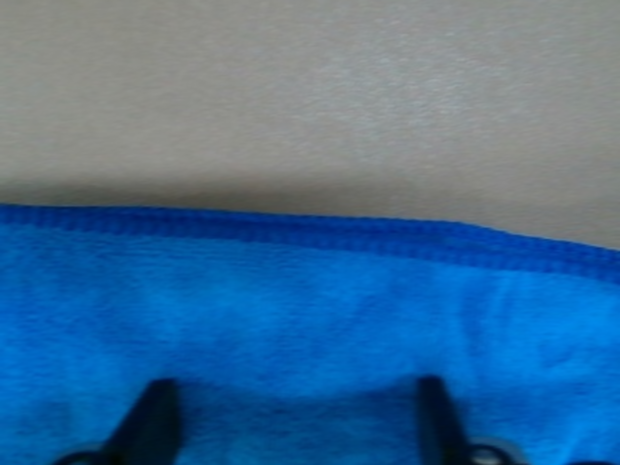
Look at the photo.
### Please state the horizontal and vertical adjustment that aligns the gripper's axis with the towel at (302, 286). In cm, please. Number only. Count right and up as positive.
(+0.3, +4.0)

